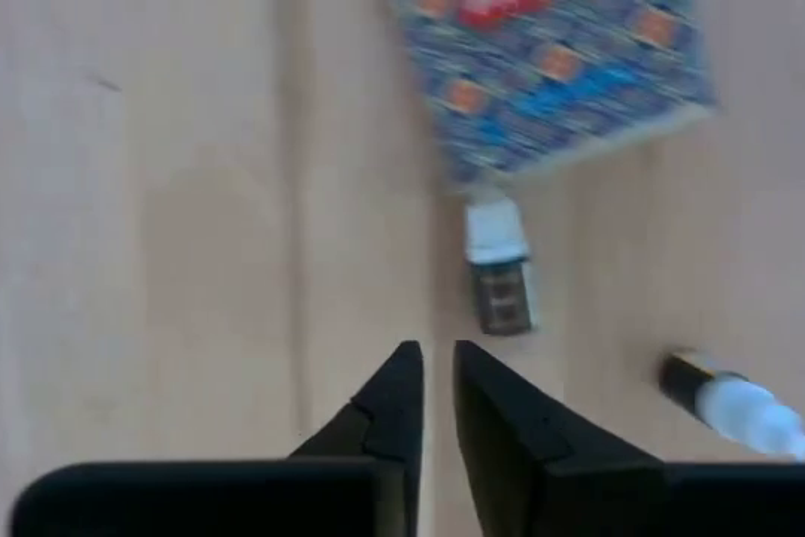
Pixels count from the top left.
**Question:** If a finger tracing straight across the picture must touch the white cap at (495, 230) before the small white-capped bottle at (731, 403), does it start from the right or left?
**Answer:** Left.

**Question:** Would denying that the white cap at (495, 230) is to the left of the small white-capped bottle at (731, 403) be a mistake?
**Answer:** Yes.

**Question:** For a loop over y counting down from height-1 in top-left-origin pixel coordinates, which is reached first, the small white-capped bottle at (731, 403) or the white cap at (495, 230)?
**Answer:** The small white-capped bottle.

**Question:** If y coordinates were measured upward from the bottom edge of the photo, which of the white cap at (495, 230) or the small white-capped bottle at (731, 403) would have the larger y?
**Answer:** The white cap.

